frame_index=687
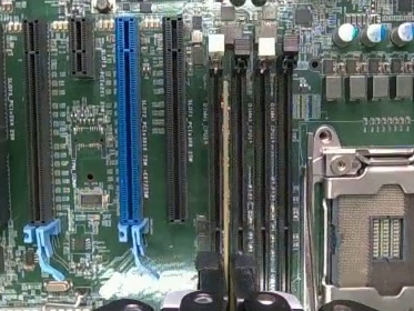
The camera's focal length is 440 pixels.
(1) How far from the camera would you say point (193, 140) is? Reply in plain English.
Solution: Approximately 199 mm.
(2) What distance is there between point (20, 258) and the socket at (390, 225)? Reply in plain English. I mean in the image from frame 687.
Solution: About 172 mm apart.
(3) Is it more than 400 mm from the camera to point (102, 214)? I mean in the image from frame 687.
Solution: Nope.
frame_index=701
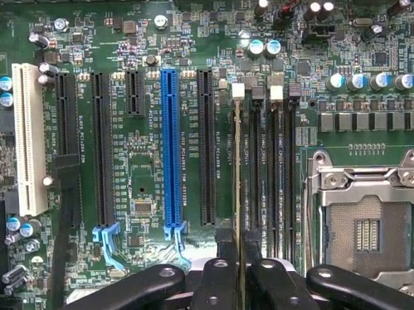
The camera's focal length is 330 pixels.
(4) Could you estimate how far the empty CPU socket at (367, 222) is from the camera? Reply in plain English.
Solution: Somewhere near 194 mm.
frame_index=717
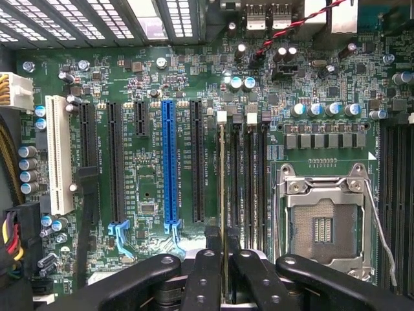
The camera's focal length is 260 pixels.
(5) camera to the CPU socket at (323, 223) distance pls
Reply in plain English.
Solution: Around 195 mm.
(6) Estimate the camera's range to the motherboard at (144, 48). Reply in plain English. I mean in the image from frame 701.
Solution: It's roughly 192 mm from the lens.
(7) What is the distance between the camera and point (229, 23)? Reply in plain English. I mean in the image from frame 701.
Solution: Roughly 189 mm from the viewpoint.
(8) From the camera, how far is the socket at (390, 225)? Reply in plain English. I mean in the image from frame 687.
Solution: About 203 mm from the camera.
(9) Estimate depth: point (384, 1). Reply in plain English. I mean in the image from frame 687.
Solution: Its depth is about 195 mm.
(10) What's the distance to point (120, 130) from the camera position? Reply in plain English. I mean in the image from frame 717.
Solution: 192 mm or so.
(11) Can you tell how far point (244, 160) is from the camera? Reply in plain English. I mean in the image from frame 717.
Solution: Somewhere near 194 mm.
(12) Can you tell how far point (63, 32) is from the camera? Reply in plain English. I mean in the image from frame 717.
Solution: 167 mm from the camera.
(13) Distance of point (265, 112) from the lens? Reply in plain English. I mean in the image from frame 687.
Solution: Maybe 196 mm.
